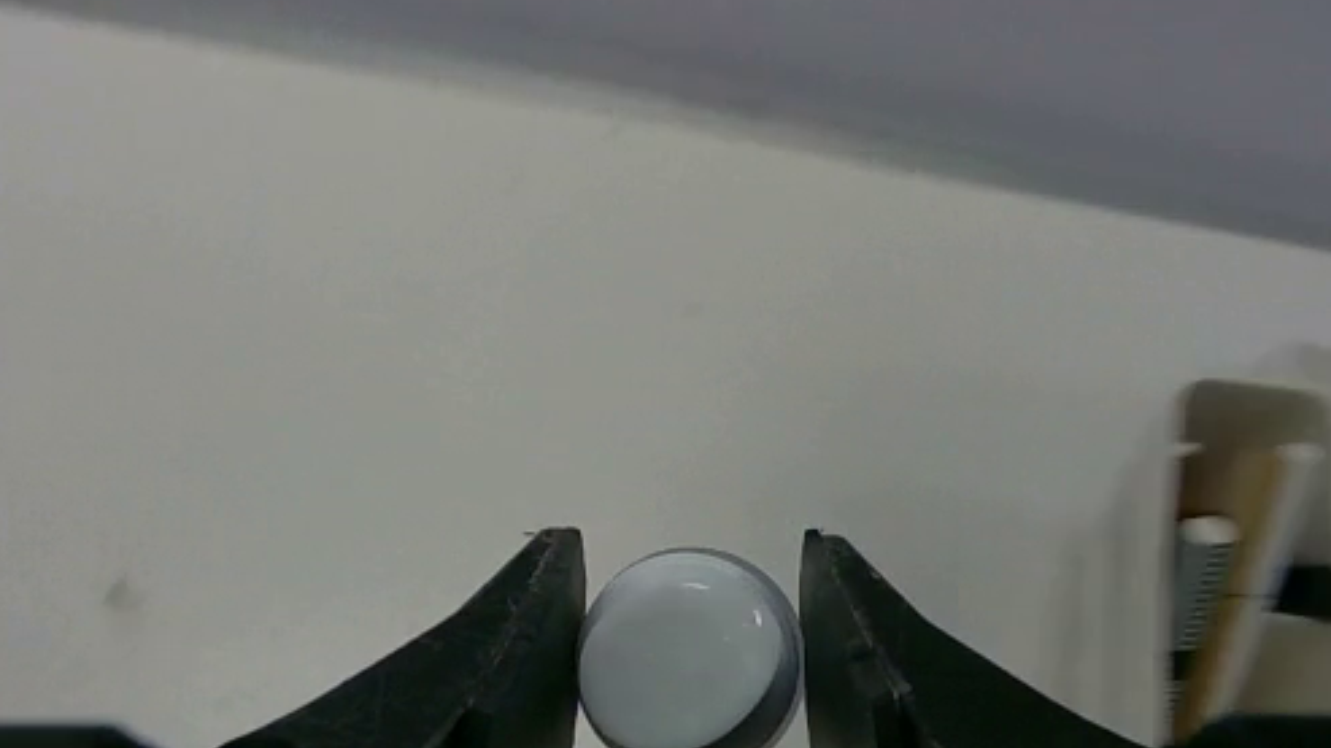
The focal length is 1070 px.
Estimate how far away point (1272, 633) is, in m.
0.265
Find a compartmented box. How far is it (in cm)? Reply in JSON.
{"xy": [1251, 406], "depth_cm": 28.7}
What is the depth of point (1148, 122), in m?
0.457
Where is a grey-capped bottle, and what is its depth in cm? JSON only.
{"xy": [689, 662], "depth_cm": 12.2}
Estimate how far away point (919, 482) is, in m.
0.411
